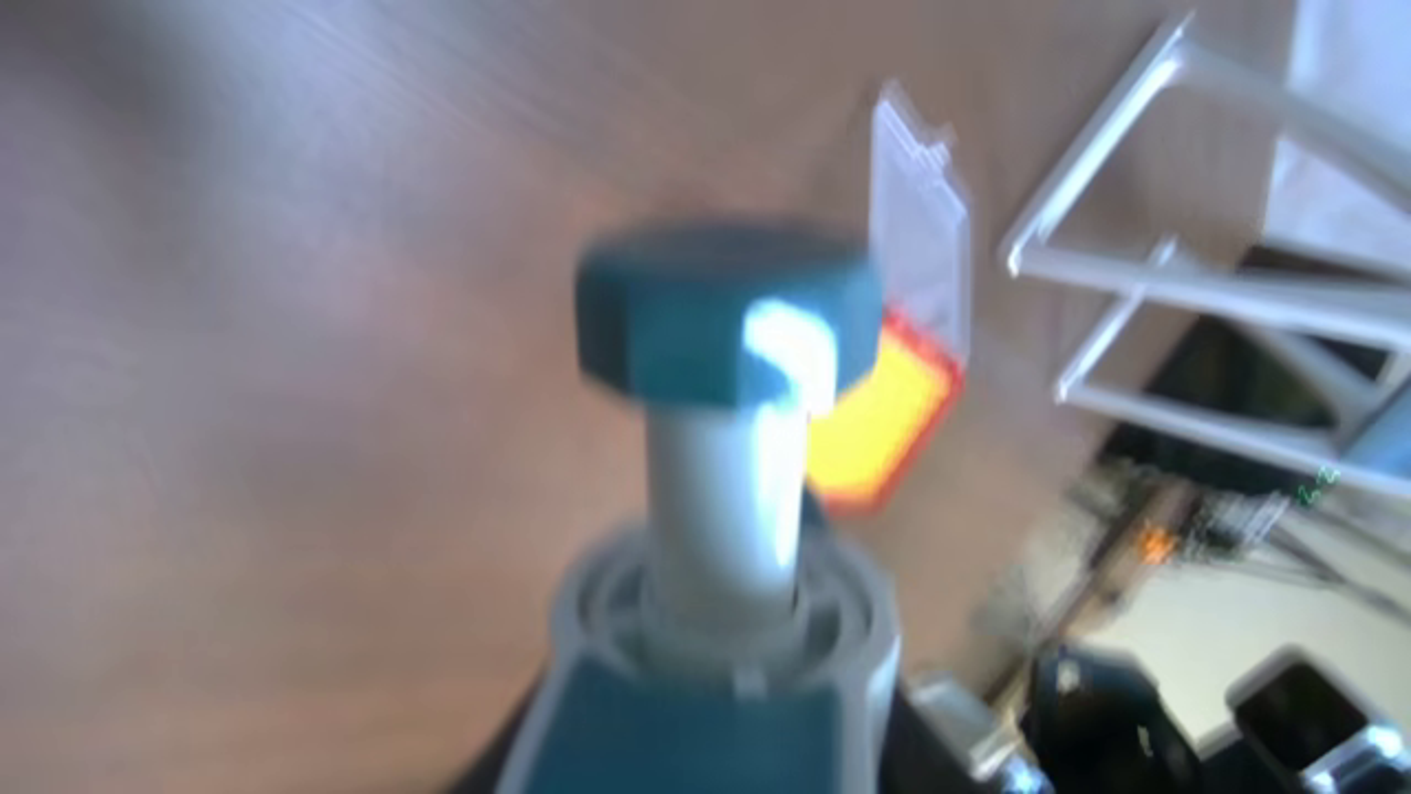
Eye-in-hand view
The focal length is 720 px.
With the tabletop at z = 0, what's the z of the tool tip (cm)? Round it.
Approximately 16 cm.
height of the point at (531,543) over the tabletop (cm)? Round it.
Approximately 0 cm.
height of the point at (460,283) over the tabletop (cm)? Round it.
Approximately 0 cm.
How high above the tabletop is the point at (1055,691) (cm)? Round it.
Approximately 18 cm.
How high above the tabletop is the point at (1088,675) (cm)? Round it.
Approximately 18 cm.
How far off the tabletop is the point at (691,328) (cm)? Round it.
Approximately 16 cm.
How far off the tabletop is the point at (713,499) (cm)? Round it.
Approximately 17 cm.
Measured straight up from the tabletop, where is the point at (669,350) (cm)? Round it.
Approximately 16 cm.
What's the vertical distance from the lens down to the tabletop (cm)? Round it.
Approximately 20 cm.
